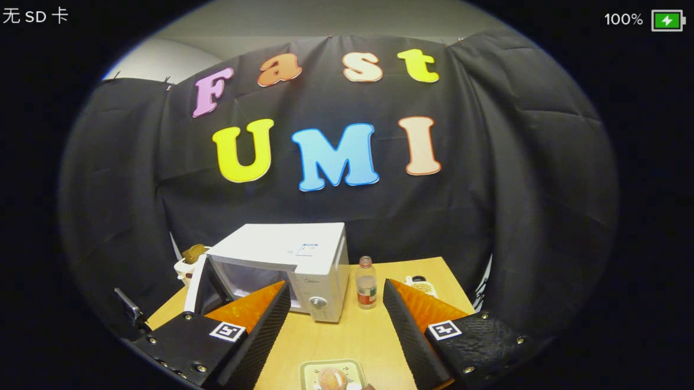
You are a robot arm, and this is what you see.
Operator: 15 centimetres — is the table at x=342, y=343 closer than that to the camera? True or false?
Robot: False
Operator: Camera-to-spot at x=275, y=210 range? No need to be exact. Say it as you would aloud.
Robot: Seventy-seven centimetres
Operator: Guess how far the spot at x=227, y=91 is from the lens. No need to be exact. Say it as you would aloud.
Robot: Sixty-seven centimetres
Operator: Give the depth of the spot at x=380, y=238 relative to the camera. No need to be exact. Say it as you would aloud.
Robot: Seventy-six centimetres
